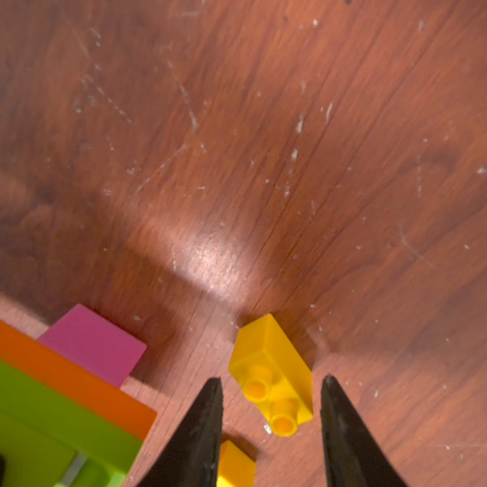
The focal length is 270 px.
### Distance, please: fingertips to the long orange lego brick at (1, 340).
0.089 metres

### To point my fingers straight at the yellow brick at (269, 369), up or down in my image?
up

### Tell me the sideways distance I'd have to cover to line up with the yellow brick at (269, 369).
left by 0.002 metres

